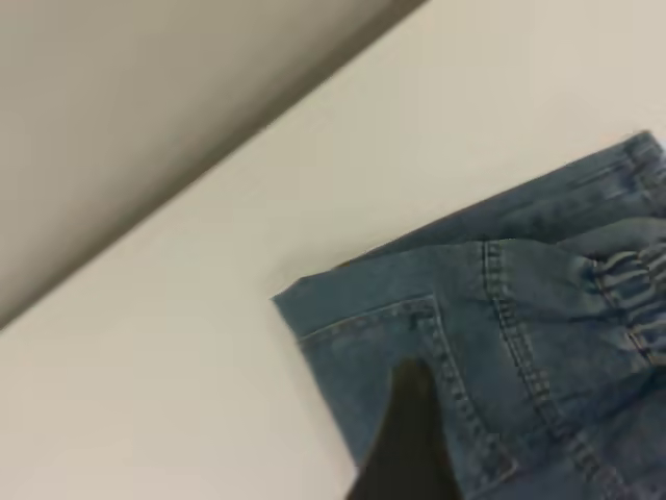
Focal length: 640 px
Tell me how far into the scene point [46, 279] sits, measured from the camera.

48.0 centimetres.

Quick sanity check: point [335, 214] more than 80 centimetres out from the camera?

No.

Depth to point [359, 190], please.

40.1 centimetres.

